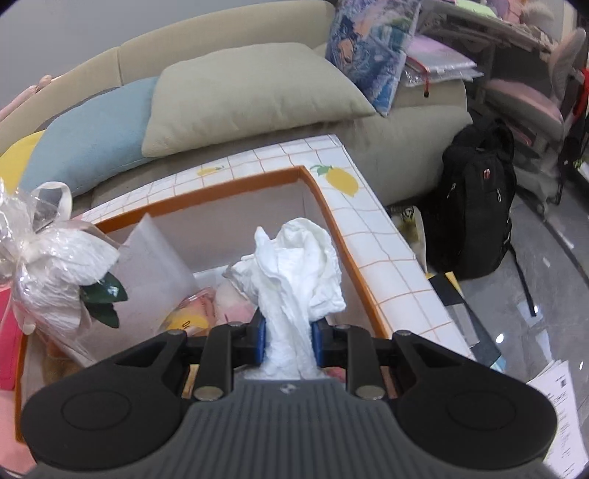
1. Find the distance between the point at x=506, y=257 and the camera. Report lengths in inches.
29.0
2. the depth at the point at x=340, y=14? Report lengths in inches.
21.5
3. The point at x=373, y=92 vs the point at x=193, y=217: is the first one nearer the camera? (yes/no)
no
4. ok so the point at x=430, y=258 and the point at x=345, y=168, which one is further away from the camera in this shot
point at x=430, y=258
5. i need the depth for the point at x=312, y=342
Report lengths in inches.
4.1
